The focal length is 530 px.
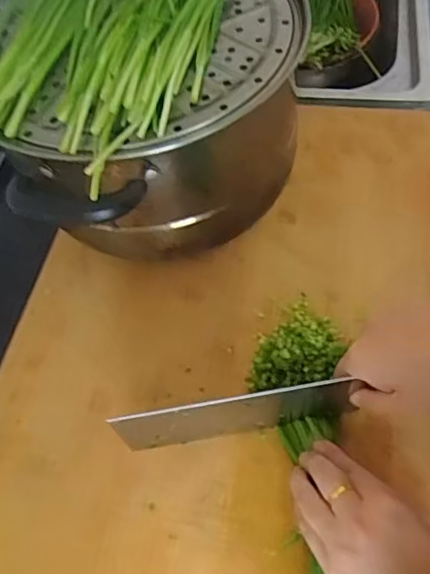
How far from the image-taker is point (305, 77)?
32.84 inches

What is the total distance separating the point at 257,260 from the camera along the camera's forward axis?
496mm

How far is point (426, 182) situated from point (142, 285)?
309 millimetres

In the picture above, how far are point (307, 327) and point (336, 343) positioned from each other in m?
0.029

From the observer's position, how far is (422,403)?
0.332m

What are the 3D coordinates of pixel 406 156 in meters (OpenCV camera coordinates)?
(0.207, -0.141, 0.543)

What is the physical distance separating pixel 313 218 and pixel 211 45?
19.6cm

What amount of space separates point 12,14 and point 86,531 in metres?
0.419

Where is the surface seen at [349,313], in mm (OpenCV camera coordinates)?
(119, 22, 456)

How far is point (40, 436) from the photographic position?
443mm

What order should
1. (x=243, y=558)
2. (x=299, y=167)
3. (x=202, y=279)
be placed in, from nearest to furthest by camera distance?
(x=243, y=558) < (x=202, y=279) < (x=299, y=167)

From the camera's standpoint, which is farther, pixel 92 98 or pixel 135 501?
pixel 135 501

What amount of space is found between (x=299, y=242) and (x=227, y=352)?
0.423ft

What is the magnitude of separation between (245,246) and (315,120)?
17.7 cm

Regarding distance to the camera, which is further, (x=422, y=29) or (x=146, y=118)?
(x=422, y=29)

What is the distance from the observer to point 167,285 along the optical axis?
492mm

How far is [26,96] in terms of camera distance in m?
0.392

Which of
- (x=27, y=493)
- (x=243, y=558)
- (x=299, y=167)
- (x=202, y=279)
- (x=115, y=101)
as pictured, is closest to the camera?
(x=115, y=101)

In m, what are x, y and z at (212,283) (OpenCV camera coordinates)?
(-0.001, -0.004, 0.488)

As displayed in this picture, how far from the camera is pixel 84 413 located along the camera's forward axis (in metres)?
0.447

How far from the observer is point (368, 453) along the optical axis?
0.404 m

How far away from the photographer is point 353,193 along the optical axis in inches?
20.80

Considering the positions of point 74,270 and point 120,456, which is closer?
point 120,456
